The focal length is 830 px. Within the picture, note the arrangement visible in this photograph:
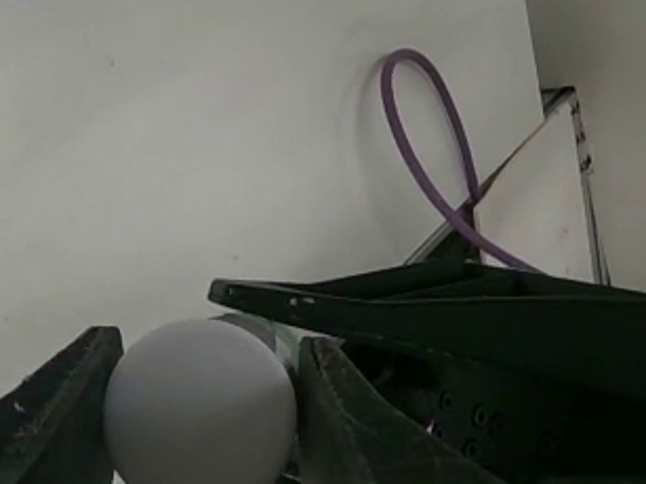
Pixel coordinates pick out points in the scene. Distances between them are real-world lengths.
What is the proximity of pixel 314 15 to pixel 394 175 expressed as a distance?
0.431ft

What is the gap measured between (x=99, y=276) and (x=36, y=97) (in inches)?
3.52

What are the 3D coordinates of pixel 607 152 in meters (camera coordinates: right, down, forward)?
(0.263, -0.083, 0.800)

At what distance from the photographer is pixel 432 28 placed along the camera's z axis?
1.930 feet

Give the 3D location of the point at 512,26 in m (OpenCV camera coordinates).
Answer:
(0.150, -0.173, 0.681)

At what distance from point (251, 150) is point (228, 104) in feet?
0.101

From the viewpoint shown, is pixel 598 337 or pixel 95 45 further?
pixel 95 45

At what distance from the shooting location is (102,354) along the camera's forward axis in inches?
4.94

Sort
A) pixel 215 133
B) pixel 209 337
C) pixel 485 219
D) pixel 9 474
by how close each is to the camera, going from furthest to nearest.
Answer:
pixel 485 219 > pixel 215 133 > pixel 209 337 > pixel 9 474

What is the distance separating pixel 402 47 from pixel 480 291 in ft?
1.218

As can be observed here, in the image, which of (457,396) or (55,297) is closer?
(457,396)

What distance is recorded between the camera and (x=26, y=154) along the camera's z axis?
13.71 inches

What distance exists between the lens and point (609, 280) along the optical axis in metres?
0.875

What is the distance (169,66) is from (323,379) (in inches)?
12.57

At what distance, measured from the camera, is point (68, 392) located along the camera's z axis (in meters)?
0.106

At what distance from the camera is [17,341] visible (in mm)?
353

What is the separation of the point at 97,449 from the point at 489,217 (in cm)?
57.8

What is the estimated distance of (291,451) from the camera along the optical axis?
13.2 centimetres

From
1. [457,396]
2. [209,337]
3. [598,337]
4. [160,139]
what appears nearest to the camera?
[209,337]

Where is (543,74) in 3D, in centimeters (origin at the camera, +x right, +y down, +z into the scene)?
(20.3, -15.5, 79.1)

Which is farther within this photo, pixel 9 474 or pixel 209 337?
pixel 209 337

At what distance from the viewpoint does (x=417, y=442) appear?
0.094m

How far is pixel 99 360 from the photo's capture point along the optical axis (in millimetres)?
124
